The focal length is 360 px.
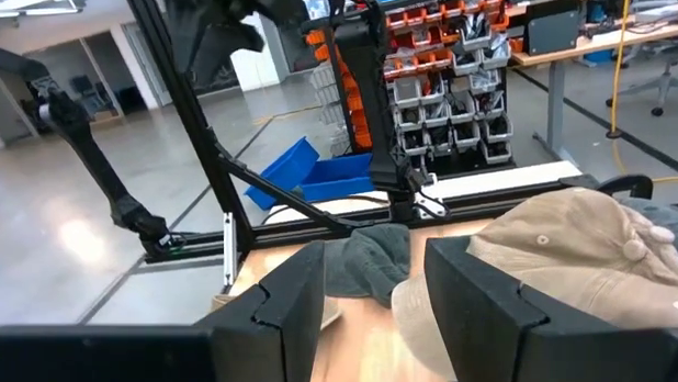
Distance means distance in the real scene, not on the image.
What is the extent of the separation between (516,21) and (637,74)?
205.3 cm

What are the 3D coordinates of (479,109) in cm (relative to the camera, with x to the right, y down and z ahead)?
(86.9, -50.4, 218.0)

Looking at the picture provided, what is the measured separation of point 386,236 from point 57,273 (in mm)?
2897

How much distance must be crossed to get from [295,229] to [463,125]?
174.4 centimetres

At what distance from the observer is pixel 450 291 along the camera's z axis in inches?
3.38

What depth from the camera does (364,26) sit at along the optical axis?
548mm

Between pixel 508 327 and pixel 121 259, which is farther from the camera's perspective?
pixel 121 259

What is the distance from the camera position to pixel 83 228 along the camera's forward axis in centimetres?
312.8

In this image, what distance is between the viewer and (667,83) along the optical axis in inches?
106.34

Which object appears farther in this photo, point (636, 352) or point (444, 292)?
point (444, 292)

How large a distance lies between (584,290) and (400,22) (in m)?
2.141

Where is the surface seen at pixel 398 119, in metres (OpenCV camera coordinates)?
(0.379, -0.456, 2.253)

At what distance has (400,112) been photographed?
88.59 inches

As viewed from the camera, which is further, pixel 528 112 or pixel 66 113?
pixel 528 112

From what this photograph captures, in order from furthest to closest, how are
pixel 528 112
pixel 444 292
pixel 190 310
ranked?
pixel 528 112
pixel 190 310
pixel 444 292

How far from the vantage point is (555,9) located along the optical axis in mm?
1895

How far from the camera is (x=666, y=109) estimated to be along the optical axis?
101.90 inches

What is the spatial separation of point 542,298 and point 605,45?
92.57 inches

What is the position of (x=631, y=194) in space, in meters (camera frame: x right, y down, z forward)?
(0.537, 0.007, 0.643)

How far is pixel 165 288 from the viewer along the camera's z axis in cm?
211.9

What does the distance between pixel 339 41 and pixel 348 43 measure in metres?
0.015

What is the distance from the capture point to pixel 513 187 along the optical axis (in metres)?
0.748

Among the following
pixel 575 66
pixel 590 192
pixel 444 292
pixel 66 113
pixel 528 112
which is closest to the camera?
pixel 444 292
